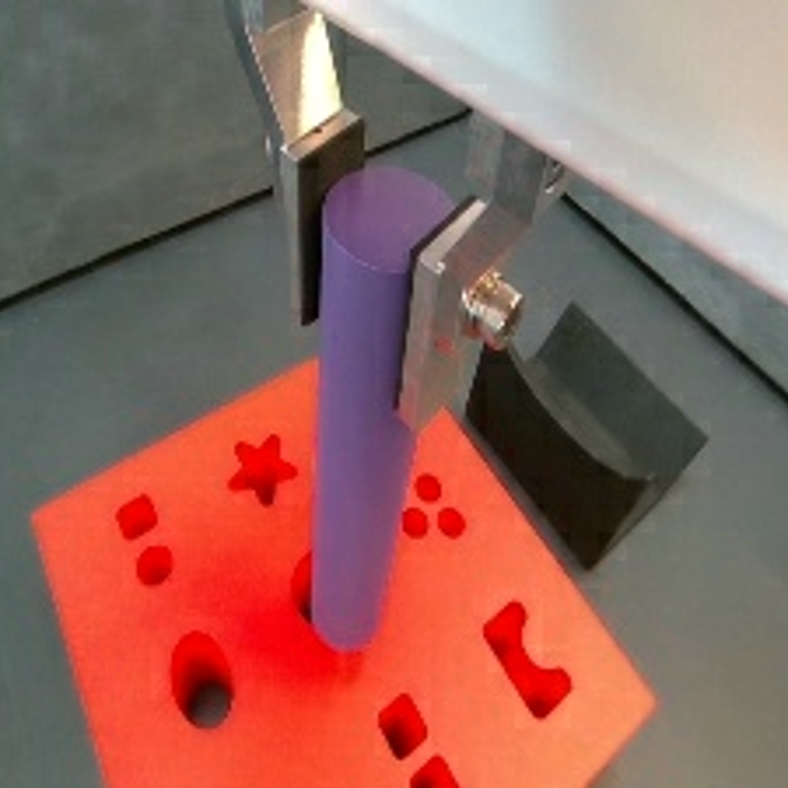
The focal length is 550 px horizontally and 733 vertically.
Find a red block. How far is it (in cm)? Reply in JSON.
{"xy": [429, 761], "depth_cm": 24.5}
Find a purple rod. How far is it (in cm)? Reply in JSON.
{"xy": [372, 225], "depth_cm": 12.8}
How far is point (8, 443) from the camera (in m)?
0.367
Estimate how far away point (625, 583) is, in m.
0.346
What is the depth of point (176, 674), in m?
0.265
